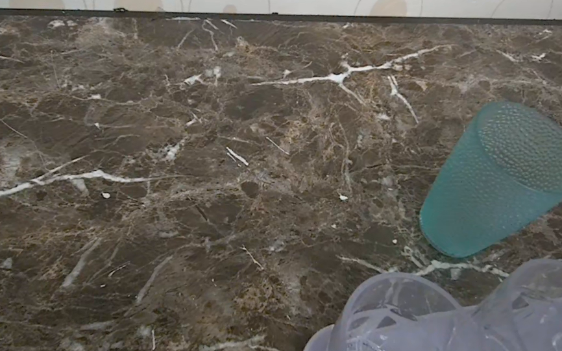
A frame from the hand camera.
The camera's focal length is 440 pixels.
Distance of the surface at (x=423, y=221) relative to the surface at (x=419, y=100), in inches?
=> Approx. 6 inches
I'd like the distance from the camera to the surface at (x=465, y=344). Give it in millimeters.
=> Approx. 258 millimeters
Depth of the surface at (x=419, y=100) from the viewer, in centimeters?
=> Approx. 50 centimeters
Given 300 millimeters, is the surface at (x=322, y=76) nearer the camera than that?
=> No
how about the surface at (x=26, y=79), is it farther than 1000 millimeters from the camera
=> No
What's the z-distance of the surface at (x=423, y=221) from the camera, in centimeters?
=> Approx. 40 centimeters
